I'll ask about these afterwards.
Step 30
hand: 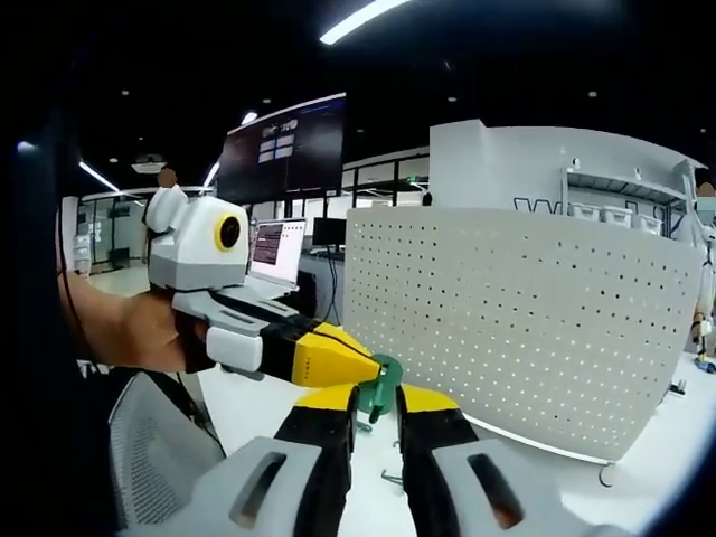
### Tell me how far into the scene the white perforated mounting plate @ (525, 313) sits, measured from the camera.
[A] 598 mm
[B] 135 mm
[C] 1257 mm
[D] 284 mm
D

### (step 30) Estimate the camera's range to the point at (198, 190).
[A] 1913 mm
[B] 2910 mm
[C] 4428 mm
C

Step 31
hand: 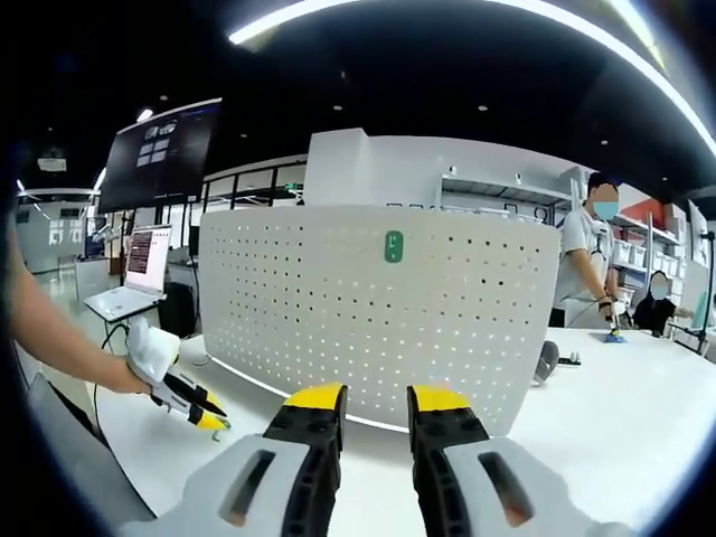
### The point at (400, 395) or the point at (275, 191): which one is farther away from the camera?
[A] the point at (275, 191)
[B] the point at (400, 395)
A

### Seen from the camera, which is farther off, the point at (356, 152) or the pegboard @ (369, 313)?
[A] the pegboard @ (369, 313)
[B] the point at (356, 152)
B

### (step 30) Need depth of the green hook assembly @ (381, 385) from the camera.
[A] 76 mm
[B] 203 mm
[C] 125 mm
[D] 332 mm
C

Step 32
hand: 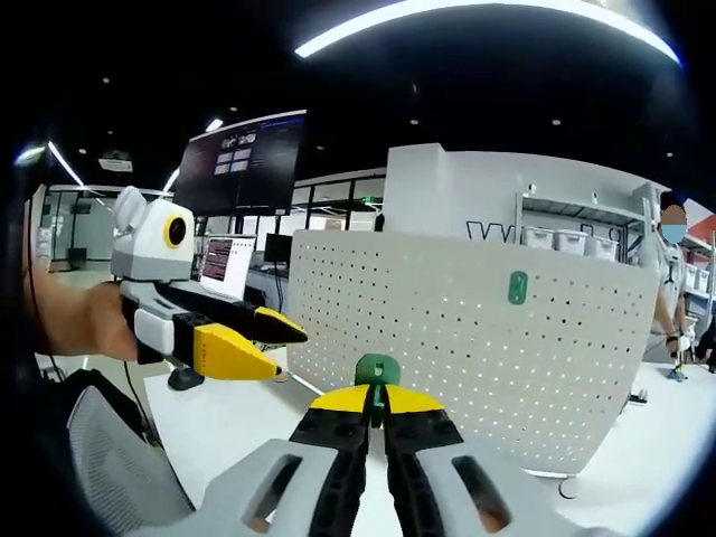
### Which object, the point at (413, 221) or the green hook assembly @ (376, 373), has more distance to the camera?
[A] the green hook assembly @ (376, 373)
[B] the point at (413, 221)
B

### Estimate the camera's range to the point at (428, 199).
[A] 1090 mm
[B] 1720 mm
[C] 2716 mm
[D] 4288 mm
C

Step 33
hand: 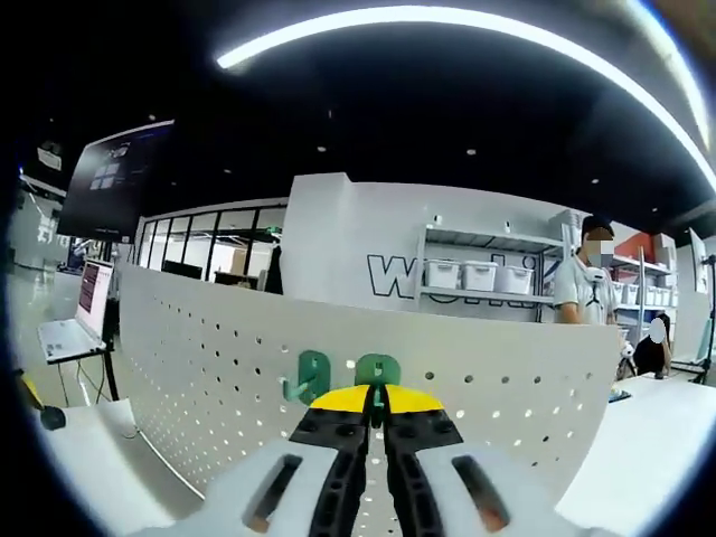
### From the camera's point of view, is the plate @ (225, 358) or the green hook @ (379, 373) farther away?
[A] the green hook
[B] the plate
B

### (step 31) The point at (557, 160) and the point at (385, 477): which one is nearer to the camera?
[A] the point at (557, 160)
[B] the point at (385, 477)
B

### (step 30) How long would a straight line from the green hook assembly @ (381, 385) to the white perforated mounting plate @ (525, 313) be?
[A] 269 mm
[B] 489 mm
A

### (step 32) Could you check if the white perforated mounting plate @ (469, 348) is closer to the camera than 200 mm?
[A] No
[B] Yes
A

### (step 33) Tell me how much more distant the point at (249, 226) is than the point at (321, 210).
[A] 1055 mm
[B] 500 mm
A

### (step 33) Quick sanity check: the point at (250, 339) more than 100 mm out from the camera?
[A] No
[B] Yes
B

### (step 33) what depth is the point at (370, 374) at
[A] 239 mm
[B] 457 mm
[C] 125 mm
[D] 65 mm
C

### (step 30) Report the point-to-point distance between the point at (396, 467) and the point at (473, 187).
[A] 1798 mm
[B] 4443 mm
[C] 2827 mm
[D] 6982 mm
C

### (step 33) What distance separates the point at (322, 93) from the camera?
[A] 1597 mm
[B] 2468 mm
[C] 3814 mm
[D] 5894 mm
A

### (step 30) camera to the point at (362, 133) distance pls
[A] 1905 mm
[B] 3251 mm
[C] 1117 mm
B

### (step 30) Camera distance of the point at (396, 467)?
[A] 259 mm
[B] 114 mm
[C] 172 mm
A

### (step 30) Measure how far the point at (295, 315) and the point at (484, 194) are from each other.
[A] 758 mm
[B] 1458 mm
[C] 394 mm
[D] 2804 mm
D

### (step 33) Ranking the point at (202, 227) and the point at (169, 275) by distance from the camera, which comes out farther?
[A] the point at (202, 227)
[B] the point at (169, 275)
A

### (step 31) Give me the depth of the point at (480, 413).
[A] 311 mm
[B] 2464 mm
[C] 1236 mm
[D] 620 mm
A

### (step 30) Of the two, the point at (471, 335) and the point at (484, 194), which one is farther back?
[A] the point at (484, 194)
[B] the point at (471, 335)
A

